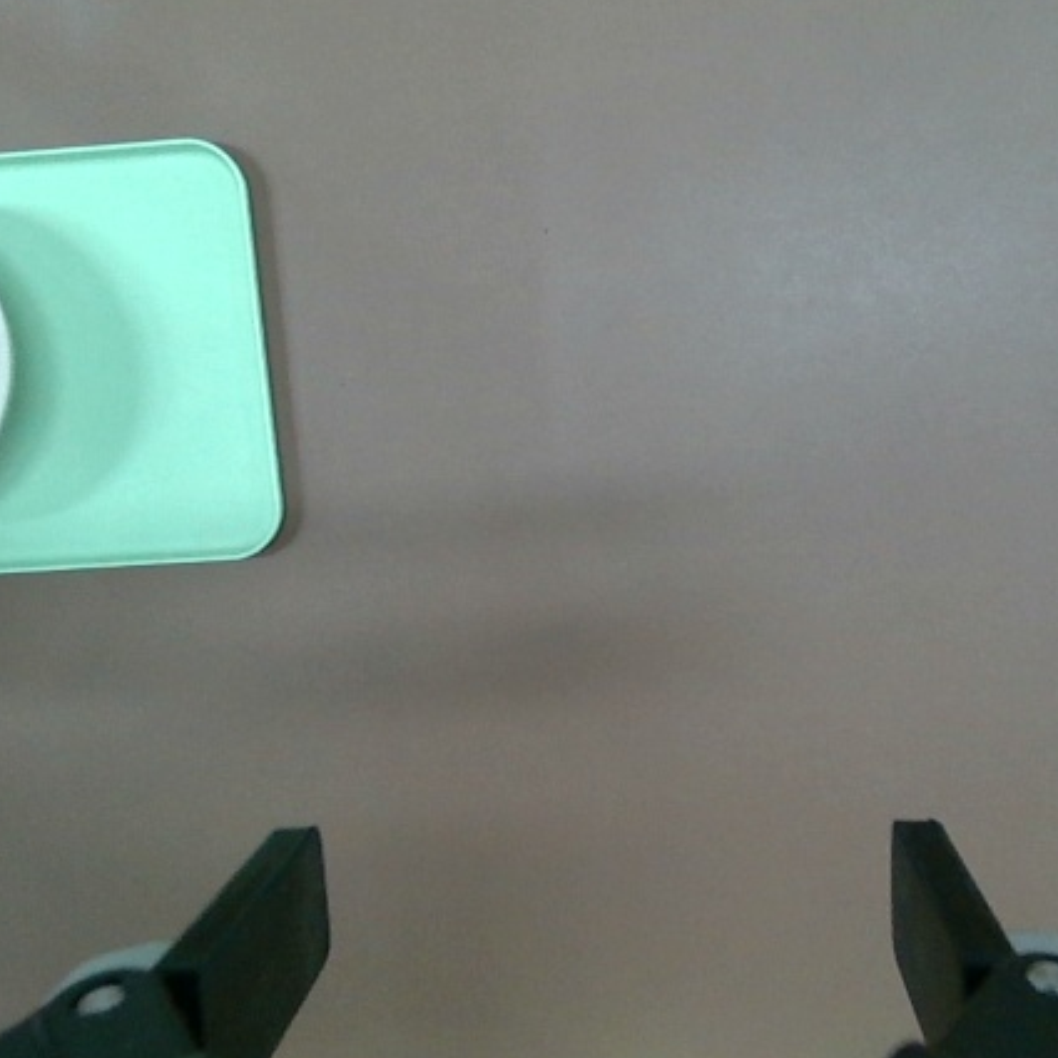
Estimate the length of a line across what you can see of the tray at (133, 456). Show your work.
True size: about 26.6 cm
Edge pixels: (52, 150), (78, 565)
Apparent size = sqrt((78 - 52)^2 + (565 - 150)^2) = 416 px
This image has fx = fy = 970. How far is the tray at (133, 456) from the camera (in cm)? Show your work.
Distance = focal length * true size / apparent size = 970 * 26.6 / 416 = 62.0 cm
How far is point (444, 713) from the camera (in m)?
0.640
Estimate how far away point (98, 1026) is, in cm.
9.9
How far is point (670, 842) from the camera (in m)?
0.645
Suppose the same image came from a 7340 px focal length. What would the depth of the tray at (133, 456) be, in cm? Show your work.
Distance = focal length * true size / apparent size = 7340 * 26.6 / 416 = 469.3 cm
